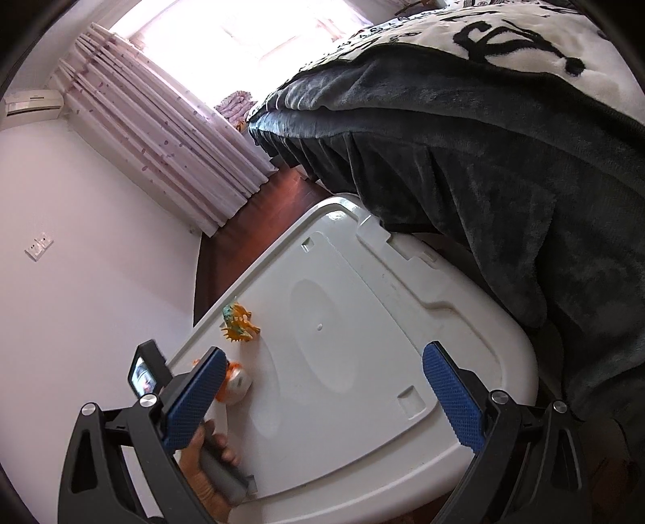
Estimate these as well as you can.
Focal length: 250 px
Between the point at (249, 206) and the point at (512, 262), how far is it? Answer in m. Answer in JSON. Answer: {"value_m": 1.956}
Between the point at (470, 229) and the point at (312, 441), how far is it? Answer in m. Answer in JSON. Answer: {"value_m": 0.248}
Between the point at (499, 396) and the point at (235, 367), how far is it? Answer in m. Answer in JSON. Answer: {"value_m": 0.322}
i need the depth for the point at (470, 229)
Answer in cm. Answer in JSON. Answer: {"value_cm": 16.7}
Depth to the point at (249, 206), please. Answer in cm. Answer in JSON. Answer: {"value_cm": 186.3}
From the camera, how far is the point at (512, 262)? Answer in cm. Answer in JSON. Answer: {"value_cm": 14.8}
